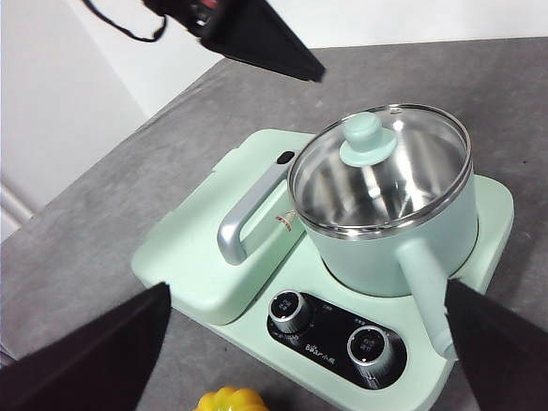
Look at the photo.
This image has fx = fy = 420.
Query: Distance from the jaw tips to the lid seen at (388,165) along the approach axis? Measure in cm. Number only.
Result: 22.6
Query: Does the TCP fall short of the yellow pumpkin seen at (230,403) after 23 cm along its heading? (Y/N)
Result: N
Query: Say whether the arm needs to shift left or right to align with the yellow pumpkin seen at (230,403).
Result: left
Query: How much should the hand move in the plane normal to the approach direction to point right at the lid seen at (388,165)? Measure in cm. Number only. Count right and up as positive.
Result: [+6.6, -3.2]
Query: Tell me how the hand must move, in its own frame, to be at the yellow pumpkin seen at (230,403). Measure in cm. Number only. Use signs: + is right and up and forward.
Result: [-6.5, -21.8, +16.2]
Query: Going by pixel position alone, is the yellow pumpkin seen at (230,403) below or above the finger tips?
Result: below
